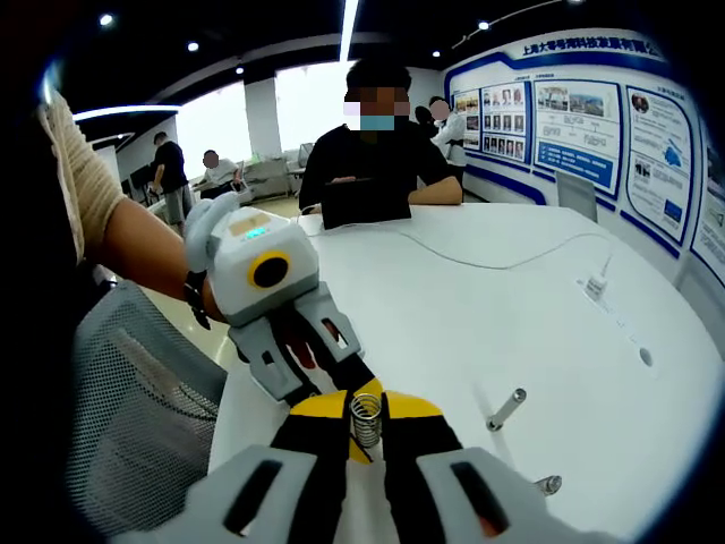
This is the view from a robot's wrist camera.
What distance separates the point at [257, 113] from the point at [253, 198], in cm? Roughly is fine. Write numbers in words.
One hundred seventy-three centimetres
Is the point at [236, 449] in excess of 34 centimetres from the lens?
No
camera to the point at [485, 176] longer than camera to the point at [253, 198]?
No
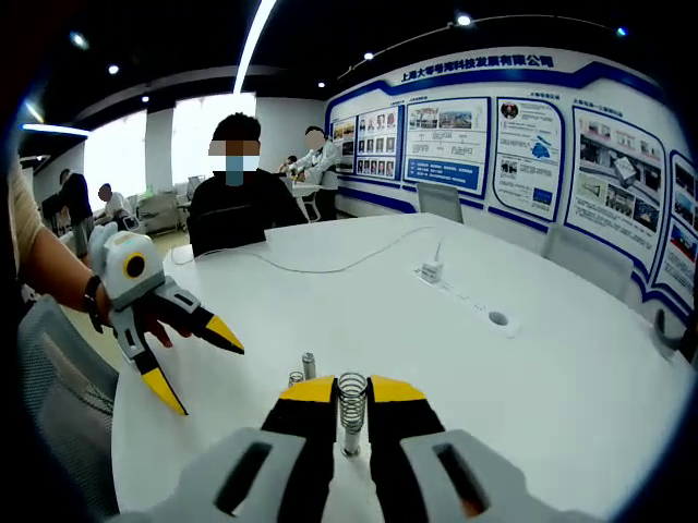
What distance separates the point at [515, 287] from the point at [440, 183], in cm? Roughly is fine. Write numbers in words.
Two hundred twenty centimetres
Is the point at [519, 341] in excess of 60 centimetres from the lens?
No
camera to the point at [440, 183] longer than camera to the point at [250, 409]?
Yes
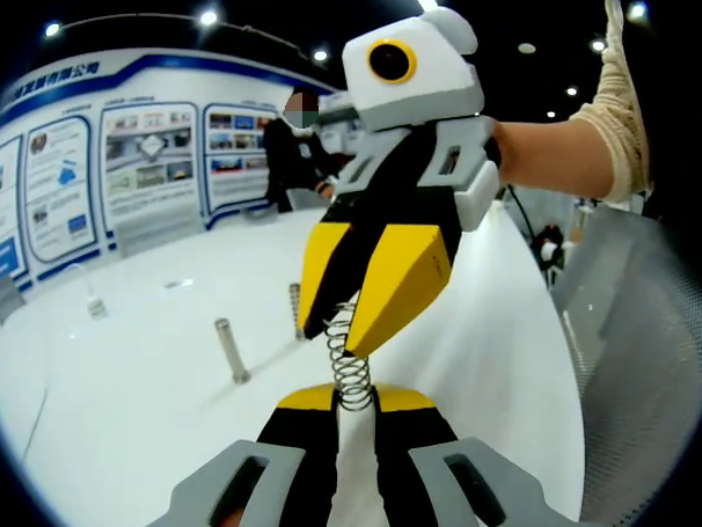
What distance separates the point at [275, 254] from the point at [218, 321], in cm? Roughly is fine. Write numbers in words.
Thirty-nine centimetres
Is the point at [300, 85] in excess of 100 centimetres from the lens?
Yes
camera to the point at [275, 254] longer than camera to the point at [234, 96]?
No
